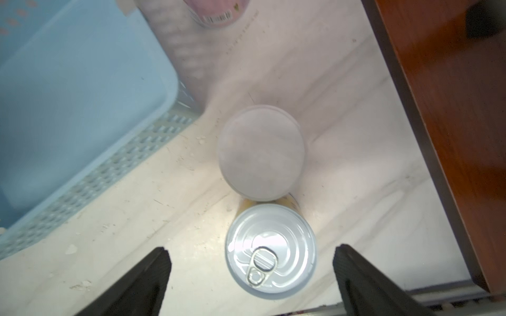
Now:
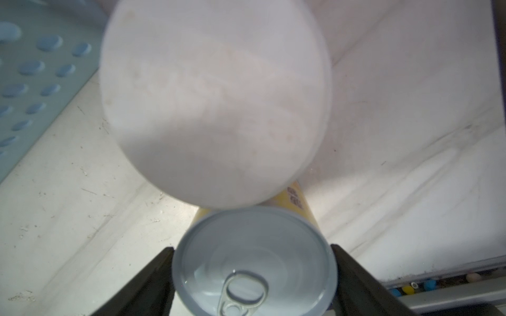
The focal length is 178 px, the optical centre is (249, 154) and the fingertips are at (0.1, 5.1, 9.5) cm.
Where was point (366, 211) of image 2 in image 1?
[347, 232]
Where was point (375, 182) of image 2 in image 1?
[351, 210]
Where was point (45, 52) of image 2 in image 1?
[168, 122]
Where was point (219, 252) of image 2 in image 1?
[251, 234]
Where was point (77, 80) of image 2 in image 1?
[175, 134]
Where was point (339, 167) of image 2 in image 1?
[326, 197]
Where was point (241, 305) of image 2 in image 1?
[261, 272]
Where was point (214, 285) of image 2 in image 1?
[245, 256]
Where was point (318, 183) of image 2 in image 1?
[312, 208]
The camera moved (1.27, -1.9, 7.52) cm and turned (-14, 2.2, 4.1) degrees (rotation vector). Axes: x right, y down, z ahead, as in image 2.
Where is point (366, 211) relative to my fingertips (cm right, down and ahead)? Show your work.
In image 1: (347, 232)
Lens distortion: small
Corrected for the turn = (347, 232) rotated by (14, -2.2, -4.1) degrees = (336, 177)
Parallax in y = 177 - 211 = -34 px
Pixels from centre = 177 - 154 = 23 px
Depth = (focal length × move down - pixels from centre × move ahead) / parallax = (178 × (-1.9) - 23 × 7.52) / (-34) = (-338.2 - 172.96) / (-34) = -511.16 / (-34) = 15.0 cm
Right of the camera ≈ 9.9 cm
Down from the camera ≈ 4.5 cm
From the fingertips = (right, down, depth) - fingertips = (9.9, 4.5, 15.0) - (0.1, 5.1, 9.5) = (9.8, -0.6, 5.5) cm
Would the fingertips close on that exact spot? no
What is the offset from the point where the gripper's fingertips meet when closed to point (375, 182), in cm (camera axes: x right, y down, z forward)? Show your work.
In image 1: (351, 210)
Lens distortion: small
Corrected for the turn = (351, 210) rotated by (14, -2.2, -4.1) degrees = (340, 158)
Parallax in x = 340 - 375 = -35 px
Pixels from centre = 340 - 249 = 91 px
Depth = (focal length × move right - pixels from centre × move ahead) / parallax = (178 × 1.27 - 91 × 7.52) / (-35) = (226.06 - 684.32) / (-35) = -458.26 / (-35) = 13.1 cm
Right of the camera = (x - centre x) × depth / focal length = (375 - 249) × 13.1 / 178 = 9.3 cm
Down from the camera = (y - centre y) × depth / focal length = (182 - 154) × 13.1 / 178 = 2.1 cm
From the fingertips = (right, down, depth) - fingertips = (9.3, 2.1, 13.1) - (0.1, 5.1, 9.5) = (9.2, -3.0, 3.6) cm
Would the fingertips close on that exact spot? no
